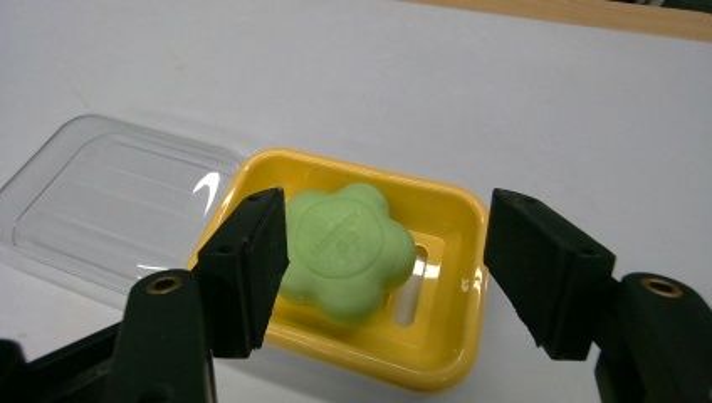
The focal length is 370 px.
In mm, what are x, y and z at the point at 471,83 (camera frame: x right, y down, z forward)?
(84, -86, 265)

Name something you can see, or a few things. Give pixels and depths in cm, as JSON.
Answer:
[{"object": "yellow tray", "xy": [457, 356], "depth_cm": 14.2}]

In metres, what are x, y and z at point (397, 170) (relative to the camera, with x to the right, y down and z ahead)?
(0.026, -0.019, 0.229)

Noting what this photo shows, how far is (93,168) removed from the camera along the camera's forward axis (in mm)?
239

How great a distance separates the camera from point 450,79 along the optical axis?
268 mm

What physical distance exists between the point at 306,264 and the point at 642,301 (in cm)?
11.4

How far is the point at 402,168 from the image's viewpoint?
0.230 m

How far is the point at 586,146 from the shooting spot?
0.233m

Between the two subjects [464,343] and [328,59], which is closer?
[464,343]

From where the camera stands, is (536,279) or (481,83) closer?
(536,279)

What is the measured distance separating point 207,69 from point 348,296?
0.227 metres

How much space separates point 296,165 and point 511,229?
0.129m

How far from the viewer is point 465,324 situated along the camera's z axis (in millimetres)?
148

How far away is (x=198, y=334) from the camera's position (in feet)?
0.181

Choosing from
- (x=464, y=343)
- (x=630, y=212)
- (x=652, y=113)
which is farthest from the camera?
(x=652, y=113)

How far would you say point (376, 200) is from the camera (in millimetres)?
168

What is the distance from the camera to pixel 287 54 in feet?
0.950

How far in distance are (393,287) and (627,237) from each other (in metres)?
0.142
